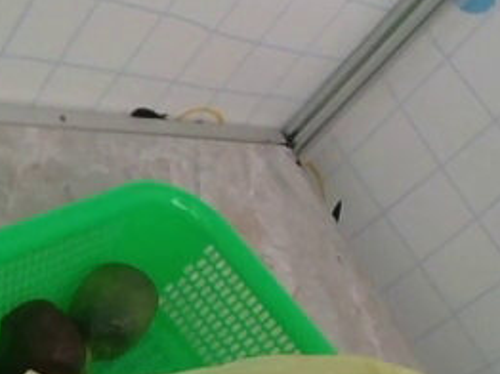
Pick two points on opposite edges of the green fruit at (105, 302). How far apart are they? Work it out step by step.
Actual size ≈ 5.7 cm
Opposite edges: (83, 280), (140, 337)
Size in pixels = √((140 − 83)² + (337 − 280)²) = 81 px
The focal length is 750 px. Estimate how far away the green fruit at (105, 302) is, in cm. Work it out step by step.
Distance = focal length × actual size / size in pixels = 750 × 5.7 / 81 = 52.8 cm
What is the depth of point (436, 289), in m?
0.864
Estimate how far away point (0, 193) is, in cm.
60.2
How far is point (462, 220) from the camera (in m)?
0.841
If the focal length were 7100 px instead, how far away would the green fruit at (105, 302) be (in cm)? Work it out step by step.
Distance = focal length × actual size / size in pixels = 7100 × 5.7 / 81 = 499.6 cm
